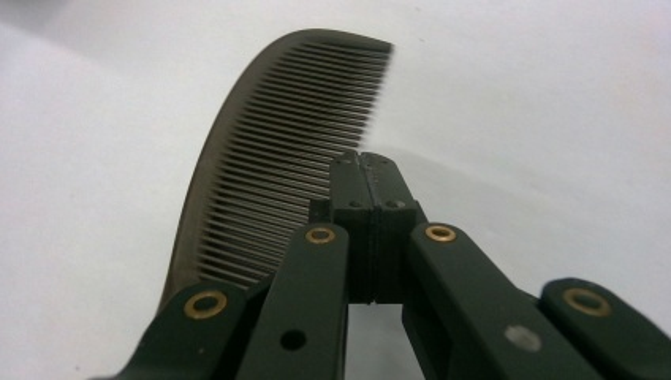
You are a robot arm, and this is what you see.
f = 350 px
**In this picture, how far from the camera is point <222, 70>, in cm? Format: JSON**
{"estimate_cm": 13.7}

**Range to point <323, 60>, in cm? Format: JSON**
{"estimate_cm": 12.6}

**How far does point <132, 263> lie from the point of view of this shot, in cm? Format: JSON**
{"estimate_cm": 11.6}

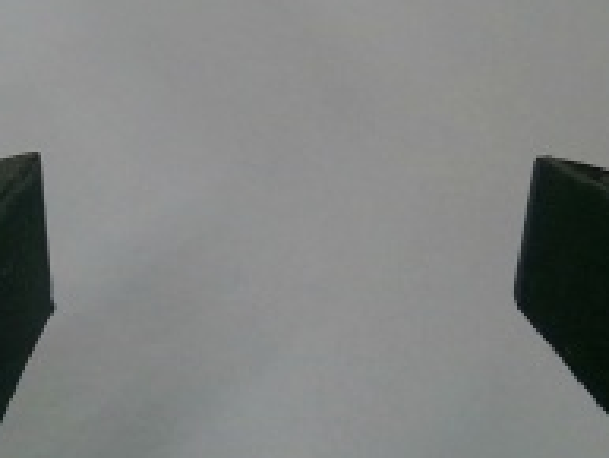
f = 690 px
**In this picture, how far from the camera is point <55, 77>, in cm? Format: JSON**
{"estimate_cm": 20.1}

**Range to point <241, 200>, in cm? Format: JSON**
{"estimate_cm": 20.4}

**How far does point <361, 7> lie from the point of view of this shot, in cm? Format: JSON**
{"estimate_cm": 28.2}

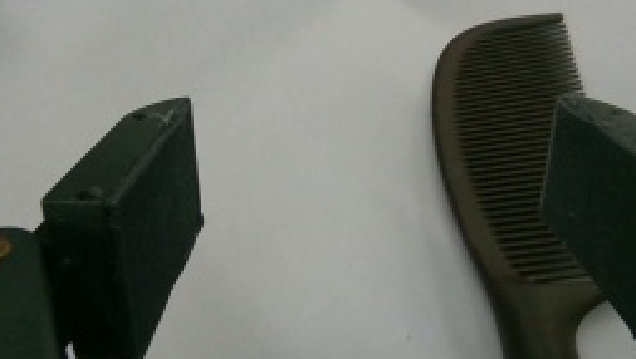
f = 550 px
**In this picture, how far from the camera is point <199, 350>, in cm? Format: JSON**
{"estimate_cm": 18.2}

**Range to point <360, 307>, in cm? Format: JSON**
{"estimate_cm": 17.2}

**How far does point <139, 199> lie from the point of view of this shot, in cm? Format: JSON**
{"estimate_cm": 7.7}

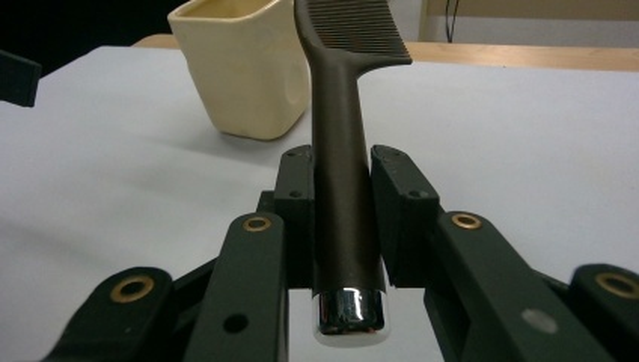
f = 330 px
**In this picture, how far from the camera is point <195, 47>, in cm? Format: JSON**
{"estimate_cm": 24.6}

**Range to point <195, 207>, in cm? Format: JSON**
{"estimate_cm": 25.2}

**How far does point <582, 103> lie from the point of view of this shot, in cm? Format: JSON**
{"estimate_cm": 28.9}

